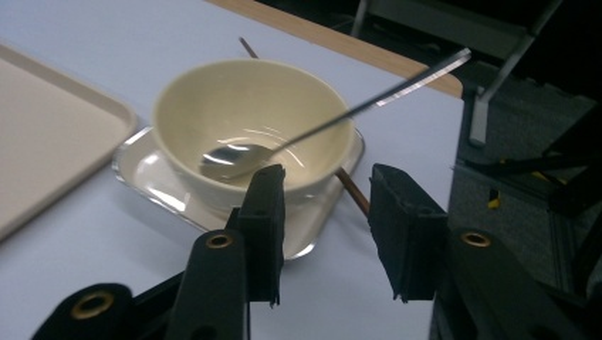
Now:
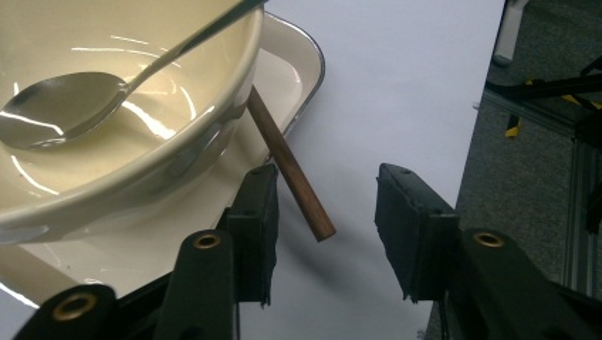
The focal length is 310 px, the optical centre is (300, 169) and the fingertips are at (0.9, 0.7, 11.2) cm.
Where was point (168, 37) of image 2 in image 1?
[291, 131]
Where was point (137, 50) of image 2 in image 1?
[273, 135]
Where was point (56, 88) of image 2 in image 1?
[232, 148]
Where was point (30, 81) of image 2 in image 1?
[223, 143]
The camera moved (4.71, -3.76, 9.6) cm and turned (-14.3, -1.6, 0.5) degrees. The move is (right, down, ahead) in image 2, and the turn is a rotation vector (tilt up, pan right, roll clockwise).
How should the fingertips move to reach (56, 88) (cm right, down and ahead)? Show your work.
Match in image 1: (232, 148)
Lens distortion: small
With the camera's turn undone = (232, 148) rotated by (14.3, 1.6, -0.5) degrees = (237, 68)
Shift in x = 237 − 56 = 181 px
Pixels from centre = 237 − 300 = -63 px
Depth = (focal length × move right − pixels from centre × move ahead) ÷ shift = (310 × 4.71 − (-63) × 9.6) ÷ 181 = (1460.1 − (-604.8)) ÷ 181 = 2064.9 ÷ 181 = 11.4 cm
Right of the camera = (x − centre x) × depth ÷ focal length = (56 − 300) × 11.4 ÷ 310 = -9.0 cm
Down from the camera = (y − centre y) × depth ÷ focal length = (88 − 169) × 11.4 ÷ 310 = -3.0 cm
Offset = (right, down, depth) − fingertips = (-9.0, -3.0, 11.4) − (0.9, 0.7, 11.2) = (-9.9, -3.7, 0.2) cm
Between the fingers? no
